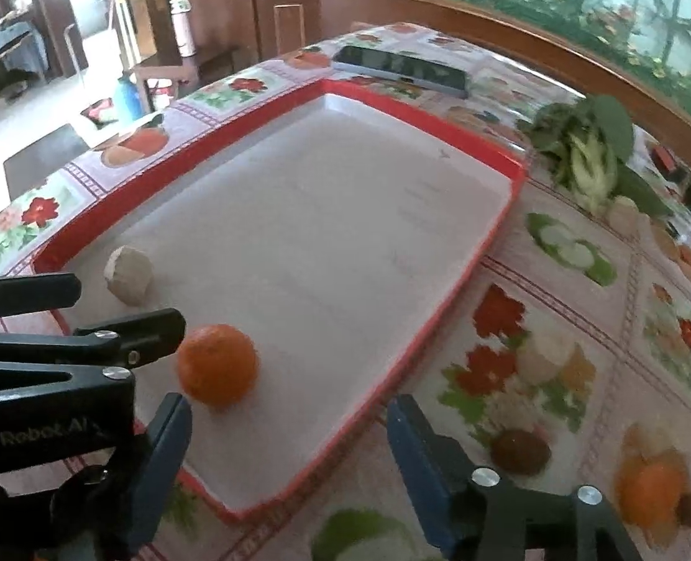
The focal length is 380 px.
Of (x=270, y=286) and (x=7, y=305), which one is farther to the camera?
(x=270, y=286)

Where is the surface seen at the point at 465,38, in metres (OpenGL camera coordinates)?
(0.410, 0.762, -0.995)

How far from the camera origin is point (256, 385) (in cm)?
17.1

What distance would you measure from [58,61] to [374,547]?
3932mm

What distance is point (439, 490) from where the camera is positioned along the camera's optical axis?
7.5 centimetres

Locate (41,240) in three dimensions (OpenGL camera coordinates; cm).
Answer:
(-22.0, 3.4, -21.5)

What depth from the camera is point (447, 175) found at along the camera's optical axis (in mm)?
282

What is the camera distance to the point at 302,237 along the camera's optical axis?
229 mm

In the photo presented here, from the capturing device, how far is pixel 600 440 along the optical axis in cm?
16.4

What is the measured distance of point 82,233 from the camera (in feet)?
0.659

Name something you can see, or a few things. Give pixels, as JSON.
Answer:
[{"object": "orange", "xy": [652, 487]}]

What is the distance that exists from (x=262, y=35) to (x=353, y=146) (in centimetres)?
126.9

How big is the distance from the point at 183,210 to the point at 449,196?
187 mm

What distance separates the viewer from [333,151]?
28.8 centimetres

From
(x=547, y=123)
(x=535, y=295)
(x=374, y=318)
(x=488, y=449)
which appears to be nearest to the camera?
(x=488, y=449)

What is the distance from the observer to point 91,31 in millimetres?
2755

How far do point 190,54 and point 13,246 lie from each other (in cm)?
131.7

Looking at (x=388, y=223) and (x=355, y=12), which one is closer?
(x=388, y=223)
